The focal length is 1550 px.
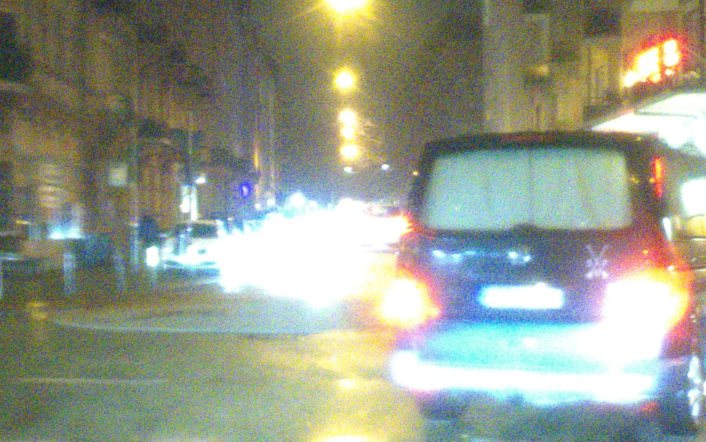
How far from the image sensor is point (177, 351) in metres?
16.0

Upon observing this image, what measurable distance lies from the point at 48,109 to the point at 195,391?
27801mm

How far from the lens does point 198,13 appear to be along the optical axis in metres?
76.8

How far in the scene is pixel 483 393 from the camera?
9.26 meters

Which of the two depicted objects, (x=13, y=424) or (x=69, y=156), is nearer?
(x=13, y=424)

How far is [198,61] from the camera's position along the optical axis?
66.8m

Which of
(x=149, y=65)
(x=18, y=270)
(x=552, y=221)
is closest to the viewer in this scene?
(x=552, y=221)

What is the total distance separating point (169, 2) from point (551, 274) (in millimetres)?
51829

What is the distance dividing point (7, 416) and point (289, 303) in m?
10.4

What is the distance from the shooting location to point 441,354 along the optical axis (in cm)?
941

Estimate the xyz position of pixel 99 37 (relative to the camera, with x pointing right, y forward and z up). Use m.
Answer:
(-7.75, 47.52, 5.57)

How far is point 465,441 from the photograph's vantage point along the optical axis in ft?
32.1

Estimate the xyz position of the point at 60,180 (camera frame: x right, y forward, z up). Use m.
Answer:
(-7.68, 40.76, 1.05)

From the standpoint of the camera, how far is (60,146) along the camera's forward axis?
4195 centimetres

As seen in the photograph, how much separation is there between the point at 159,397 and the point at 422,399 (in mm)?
3098

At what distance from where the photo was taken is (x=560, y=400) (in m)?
9.13

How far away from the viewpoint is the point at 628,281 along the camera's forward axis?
9.05 metres

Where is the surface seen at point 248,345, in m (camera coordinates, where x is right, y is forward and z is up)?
(-1.08, 16.16, -1.28)

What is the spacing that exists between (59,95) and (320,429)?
31481 mm

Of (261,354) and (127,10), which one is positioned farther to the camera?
(127,10)

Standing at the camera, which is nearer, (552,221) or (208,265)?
(552,221)

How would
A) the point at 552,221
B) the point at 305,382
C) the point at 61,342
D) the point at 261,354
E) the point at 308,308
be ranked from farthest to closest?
the point at 308,308
the point at 61,342
the point at 261,354
the point at 305,382
the point at 552,221

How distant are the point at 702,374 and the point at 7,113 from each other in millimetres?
28925
